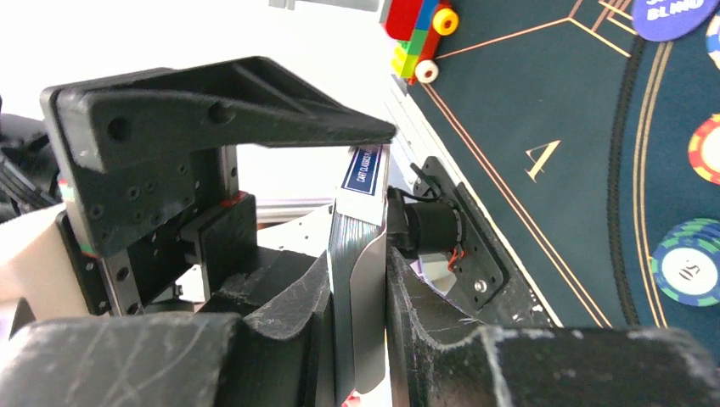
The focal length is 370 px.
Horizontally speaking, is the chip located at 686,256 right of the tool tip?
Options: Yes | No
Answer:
Yes
